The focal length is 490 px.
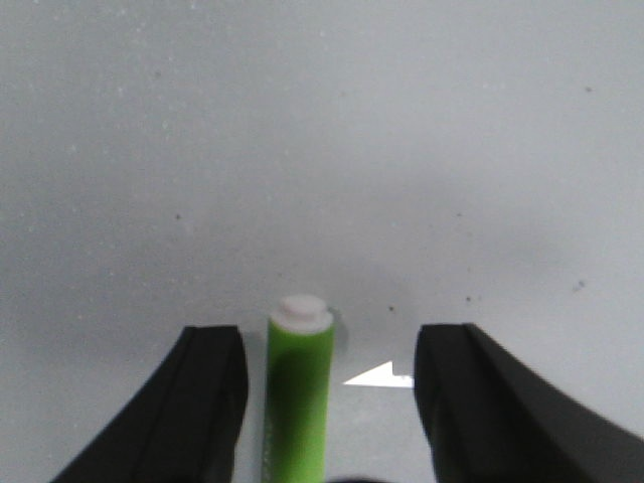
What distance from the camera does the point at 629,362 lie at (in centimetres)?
13.2

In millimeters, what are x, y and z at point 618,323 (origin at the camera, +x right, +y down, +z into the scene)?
(78, 24, 130)

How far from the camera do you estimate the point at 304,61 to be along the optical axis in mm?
115

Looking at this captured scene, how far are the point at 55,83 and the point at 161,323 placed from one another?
6.1 centimetres

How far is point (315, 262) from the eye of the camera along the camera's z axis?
12.3cm

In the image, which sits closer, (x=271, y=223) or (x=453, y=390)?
(x=453, y=390)

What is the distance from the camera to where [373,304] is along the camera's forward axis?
12.5 cm

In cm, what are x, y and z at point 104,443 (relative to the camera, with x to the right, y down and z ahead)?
(-3.4, 3.3, 7.8)

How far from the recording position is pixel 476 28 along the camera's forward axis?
0.380ft

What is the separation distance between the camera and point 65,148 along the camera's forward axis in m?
0.12

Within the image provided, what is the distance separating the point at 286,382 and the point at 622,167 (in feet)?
0.32

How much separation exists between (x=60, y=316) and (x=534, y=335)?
0.12m

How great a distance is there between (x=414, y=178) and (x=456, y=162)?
0.036ft

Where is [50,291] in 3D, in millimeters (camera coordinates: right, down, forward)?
(-64, 15, 120)

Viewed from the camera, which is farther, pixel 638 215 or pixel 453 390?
pixel 638 215

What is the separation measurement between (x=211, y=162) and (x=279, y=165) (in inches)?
0.63

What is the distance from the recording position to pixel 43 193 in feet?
0.38

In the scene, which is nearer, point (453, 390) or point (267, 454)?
point (453, 390)

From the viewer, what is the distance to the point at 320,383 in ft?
0.40

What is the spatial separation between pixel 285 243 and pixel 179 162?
0.03 m

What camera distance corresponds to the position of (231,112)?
0.12 metres
